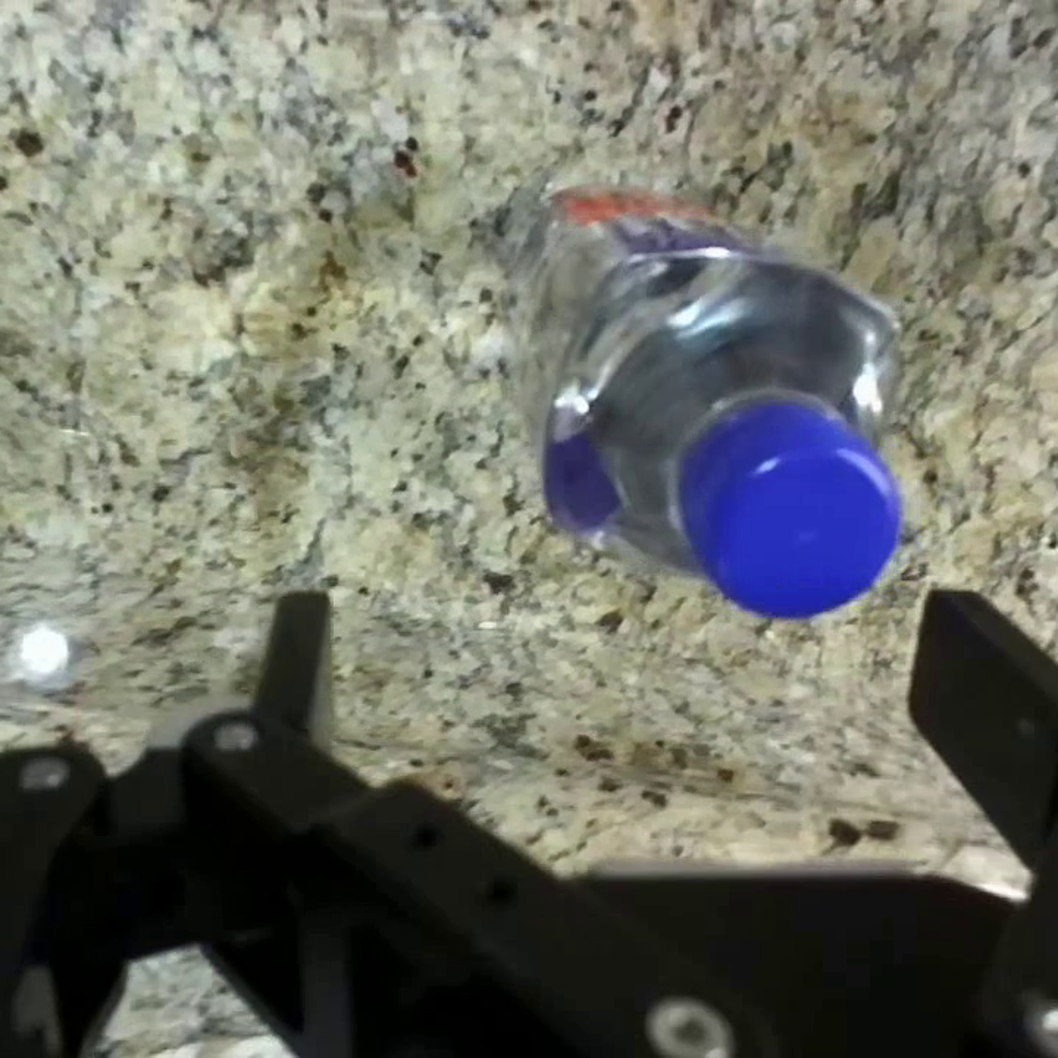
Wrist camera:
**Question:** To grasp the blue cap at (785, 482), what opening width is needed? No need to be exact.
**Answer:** Somewhere near 29mm.

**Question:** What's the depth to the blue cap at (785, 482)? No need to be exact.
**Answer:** The blue cap at (785, 482) sits about 155mm away.

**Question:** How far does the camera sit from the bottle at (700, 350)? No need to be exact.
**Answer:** Roughly 185mm from the viewpoint.

